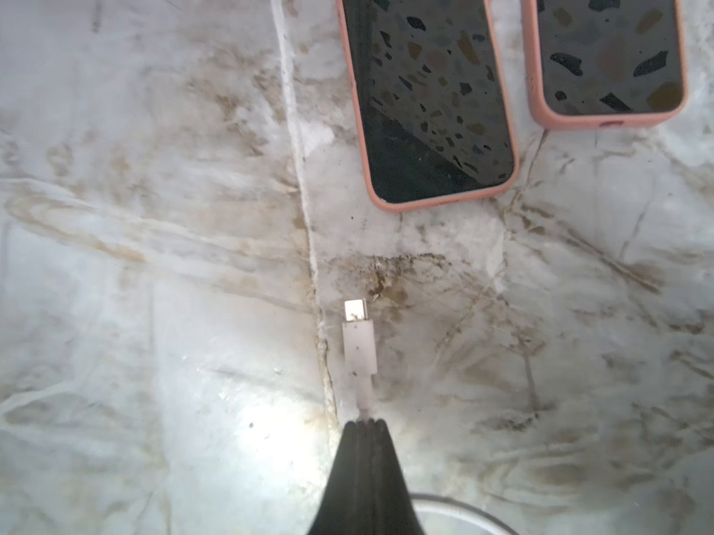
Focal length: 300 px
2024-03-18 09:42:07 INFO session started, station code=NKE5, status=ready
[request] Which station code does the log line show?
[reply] The log line shows station code NKE5.
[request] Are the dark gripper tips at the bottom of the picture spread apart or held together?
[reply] Closed, held together
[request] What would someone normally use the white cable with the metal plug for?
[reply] Charging or connecting devices
[request] the depth at the point at (x=72, y=502), in millimeters?
[reply] around 145 millimeters
[request] Estimate the true distance between the point at (x=72, y=502) and the spot @ (x=130, y=278). [millimeters]
[reply] around 100 millimeters
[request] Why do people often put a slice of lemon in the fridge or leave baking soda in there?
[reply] They do it to help reduce unpleasant smells inside the fridge.
[request] what depth is the spot @ (x=130, y=278) at
[millimeters]
[reply] around 153 millimeters
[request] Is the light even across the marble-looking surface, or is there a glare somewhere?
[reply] Bright glare at lower left
